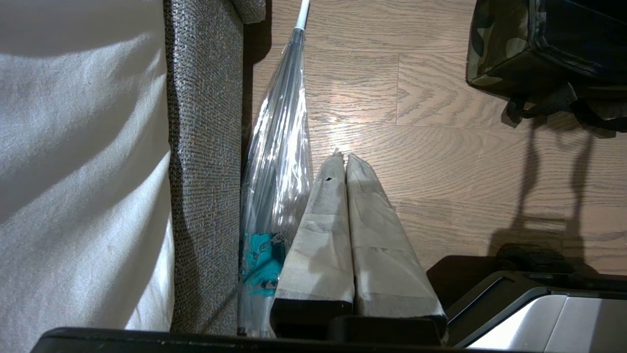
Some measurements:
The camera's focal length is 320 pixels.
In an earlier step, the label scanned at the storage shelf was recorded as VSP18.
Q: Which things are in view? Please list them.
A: In view are white fabric, grey upholstery, a clear umbrella-like item with a teal part, gripper fingers, a camouflage-patterned bag and a wooden floor.
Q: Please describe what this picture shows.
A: The picture shows a robot gripper with two pale, wrapped fingers above a wooden floor, with a transparent umbrella-like object beside grey upholstered furniture and a camouflage-patterned bag on the opposite side.
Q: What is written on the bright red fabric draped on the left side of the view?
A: The fabric on the left is white rather than red, and no writing is visible on it.
Q: Which is at less depth: the spot at pixel (51,56) or the spot at pixel (283,96)?
A: The spot at pixel (51,56).
Q: What's the camera-distance offset of the spot at pixel (564,180) beyond the spot at pixel (556,63)?
A: 15.2 centimetres.
Q: closest to cam between the spot at pixel (187,111) and the spot at pixel (538,109)?
A: The spot at pixel (187,111).
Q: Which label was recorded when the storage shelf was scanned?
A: VSP18
